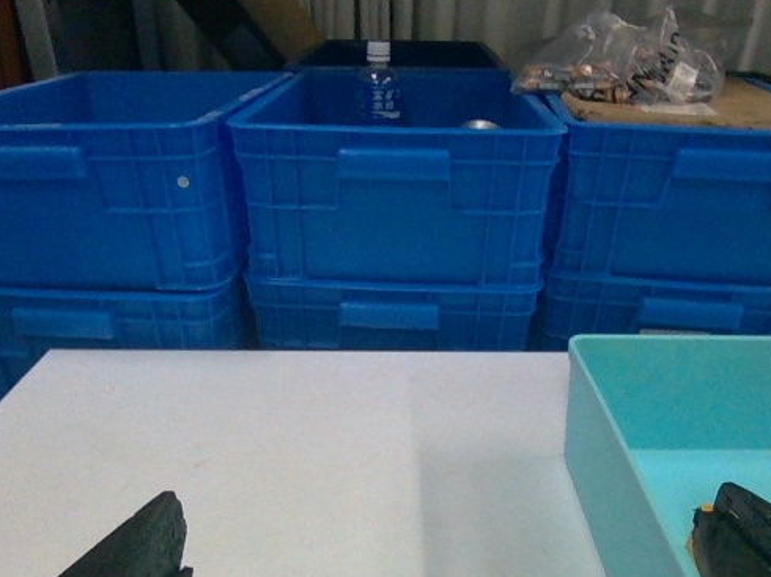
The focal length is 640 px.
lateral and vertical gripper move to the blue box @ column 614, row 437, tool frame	right by 5 inches; down by 6 inches
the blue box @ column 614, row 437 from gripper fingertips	11 inches
